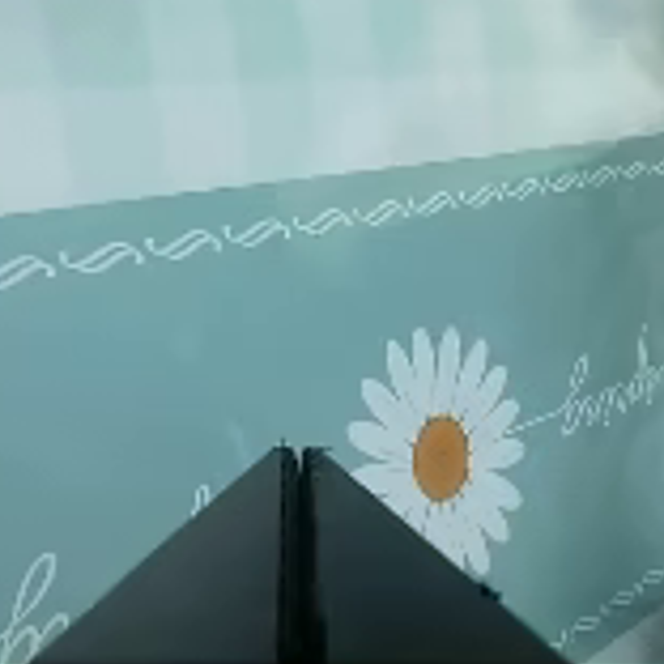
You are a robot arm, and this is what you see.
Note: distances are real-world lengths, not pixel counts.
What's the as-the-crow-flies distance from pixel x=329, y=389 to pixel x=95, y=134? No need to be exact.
It's about 0.14m.

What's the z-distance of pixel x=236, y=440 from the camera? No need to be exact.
I'd say 0.38m.

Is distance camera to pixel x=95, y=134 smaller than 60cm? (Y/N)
Y

